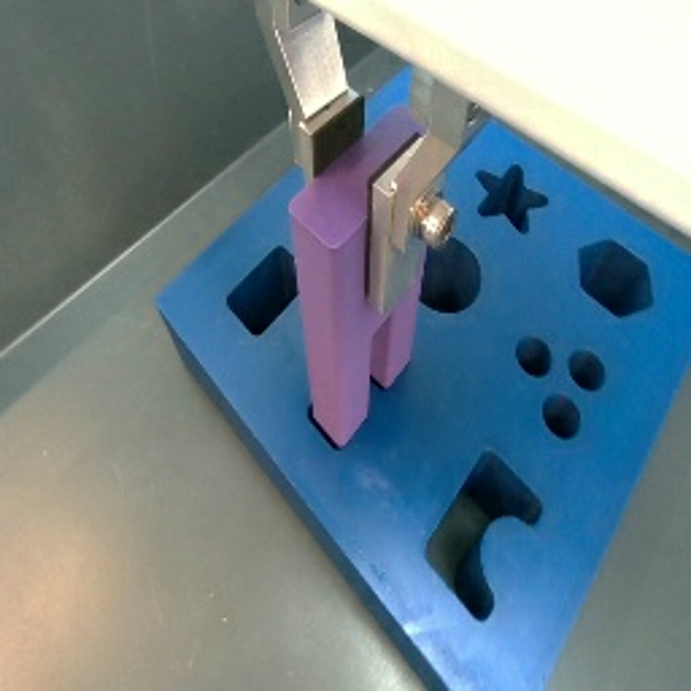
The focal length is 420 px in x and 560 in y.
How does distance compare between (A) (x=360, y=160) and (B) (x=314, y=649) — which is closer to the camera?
(A) (x=360, y=160)

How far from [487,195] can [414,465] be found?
14.7 cm

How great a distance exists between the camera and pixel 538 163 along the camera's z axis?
0.907 ft

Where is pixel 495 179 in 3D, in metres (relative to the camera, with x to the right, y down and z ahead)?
(0.103, -0.081, 0.274)

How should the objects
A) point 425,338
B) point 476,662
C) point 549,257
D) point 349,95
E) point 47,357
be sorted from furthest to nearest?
point 47,357 → point 549,257 → point 425,338 → point 476,662 → point 349,95

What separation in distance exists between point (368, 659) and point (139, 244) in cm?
26.6

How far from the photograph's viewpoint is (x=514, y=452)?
19.8 centimetres

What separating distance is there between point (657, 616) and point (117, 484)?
298 millimetres

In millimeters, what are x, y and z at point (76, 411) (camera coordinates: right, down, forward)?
(-164, 31, 263)

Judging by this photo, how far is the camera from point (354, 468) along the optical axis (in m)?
0.196

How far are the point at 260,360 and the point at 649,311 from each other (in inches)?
8.37

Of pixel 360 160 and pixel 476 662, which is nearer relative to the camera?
pixel 360 160

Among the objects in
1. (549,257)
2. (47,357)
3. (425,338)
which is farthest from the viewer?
(47,357)

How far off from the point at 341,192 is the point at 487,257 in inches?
5.71

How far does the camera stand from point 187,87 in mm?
306

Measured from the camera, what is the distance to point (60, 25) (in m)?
0.243

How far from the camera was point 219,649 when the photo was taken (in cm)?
21.1

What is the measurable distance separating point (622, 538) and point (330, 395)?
18.1cm

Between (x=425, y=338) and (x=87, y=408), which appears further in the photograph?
(x=87, y=408)

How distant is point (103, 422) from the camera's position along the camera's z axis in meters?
0.260

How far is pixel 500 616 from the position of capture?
171mm

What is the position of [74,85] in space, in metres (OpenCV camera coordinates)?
(-0.163, -0.121, 0.258)

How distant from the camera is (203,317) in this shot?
230 millimetres
